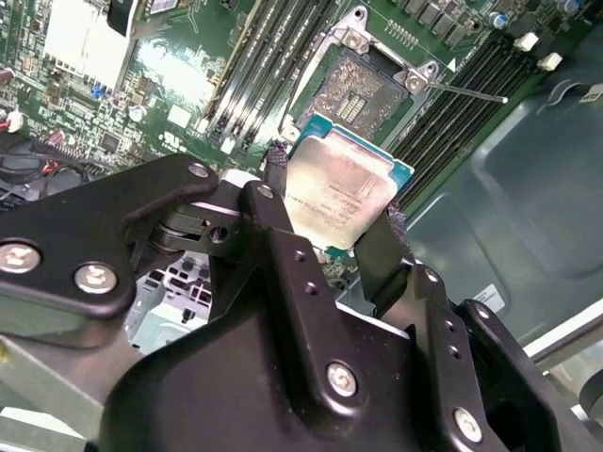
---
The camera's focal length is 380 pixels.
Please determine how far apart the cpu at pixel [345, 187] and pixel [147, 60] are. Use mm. 172
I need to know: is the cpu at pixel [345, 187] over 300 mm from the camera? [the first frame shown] No
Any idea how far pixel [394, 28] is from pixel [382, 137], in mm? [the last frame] 67
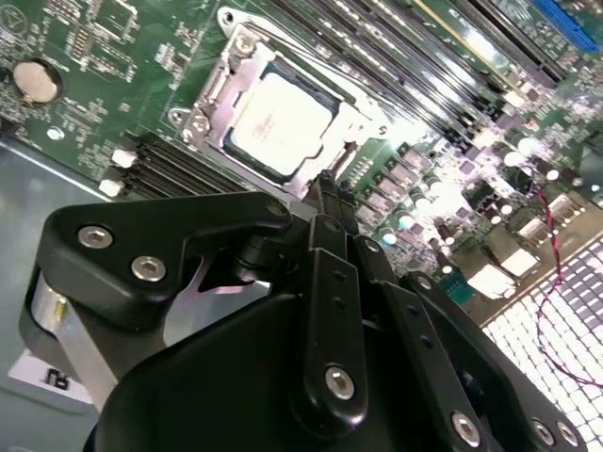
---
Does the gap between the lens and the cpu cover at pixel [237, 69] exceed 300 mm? No
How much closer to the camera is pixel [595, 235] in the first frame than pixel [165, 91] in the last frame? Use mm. 30
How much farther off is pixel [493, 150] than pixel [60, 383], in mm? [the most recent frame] 70
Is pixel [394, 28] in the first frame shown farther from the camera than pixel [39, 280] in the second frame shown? Yes
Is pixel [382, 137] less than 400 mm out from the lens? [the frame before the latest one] Yes
